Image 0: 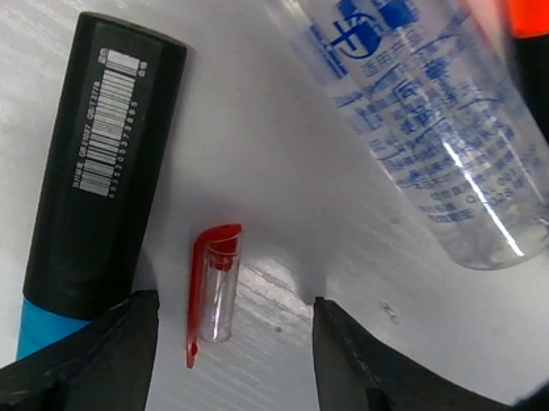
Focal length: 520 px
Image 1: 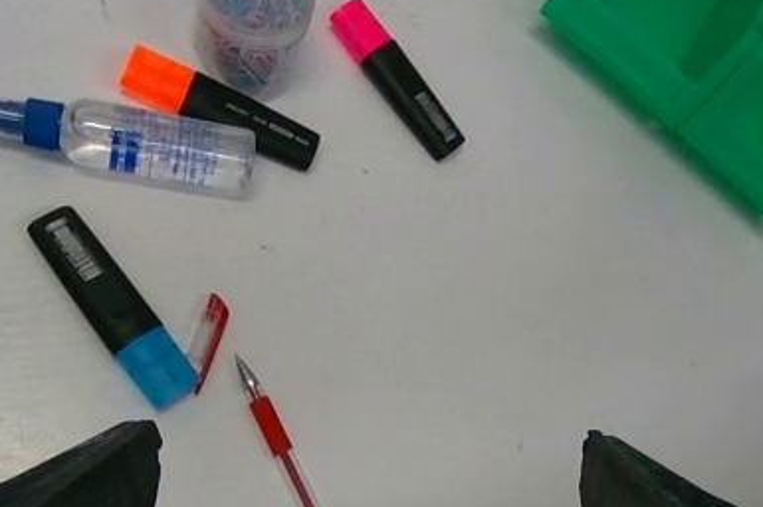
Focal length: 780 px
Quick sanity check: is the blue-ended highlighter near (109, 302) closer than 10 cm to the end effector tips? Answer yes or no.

No

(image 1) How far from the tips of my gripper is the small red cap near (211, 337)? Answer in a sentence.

The fingertips are 25.0 cm from the small red cap near (211, 337).

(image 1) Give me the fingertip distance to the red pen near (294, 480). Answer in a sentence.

The gap is 24.1 cm.

